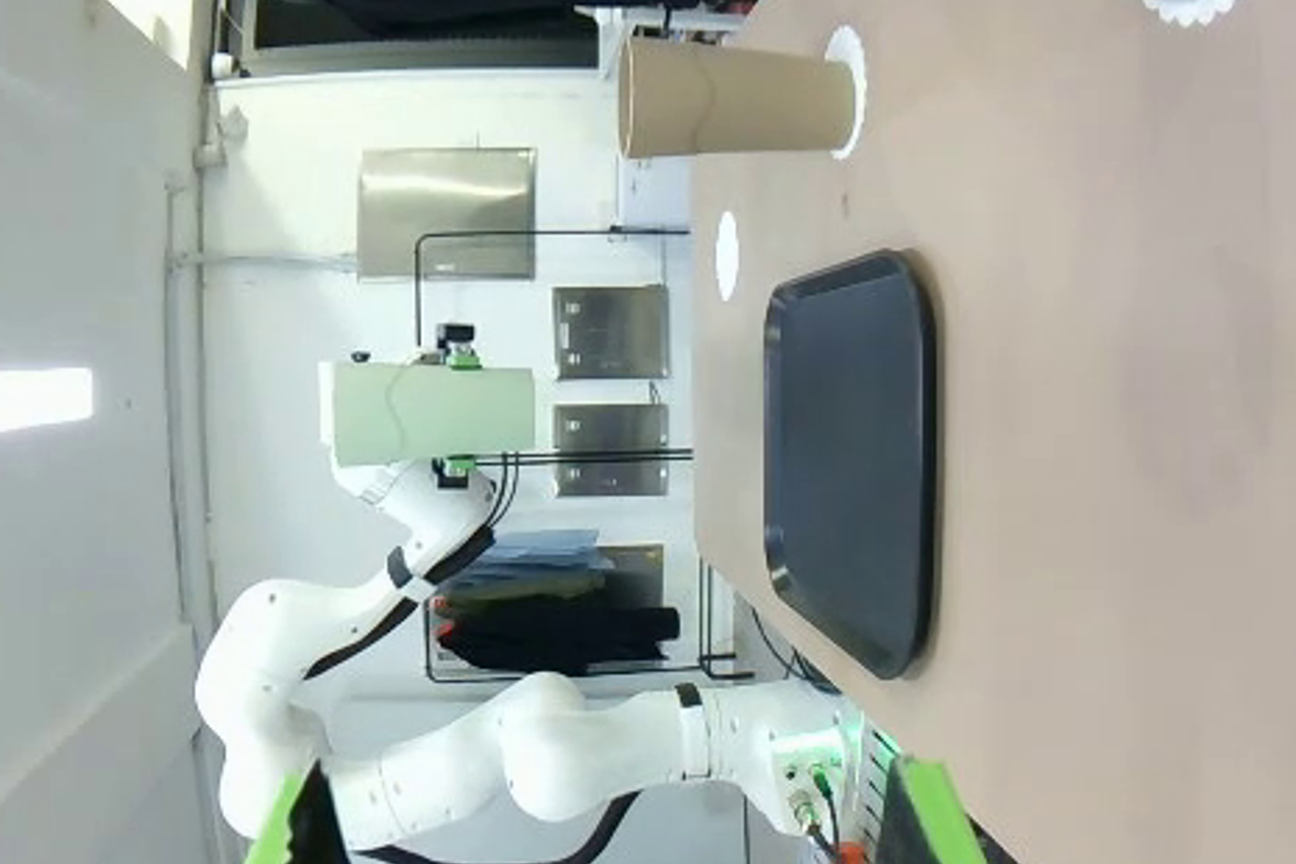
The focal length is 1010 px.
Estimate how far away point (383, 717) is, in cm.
443.9
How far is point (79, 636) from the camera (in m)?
3.001
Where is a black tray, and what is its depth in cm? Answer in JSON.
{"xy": [848, 327], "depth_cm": 67.1}
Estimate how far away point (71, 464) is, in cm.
298.4
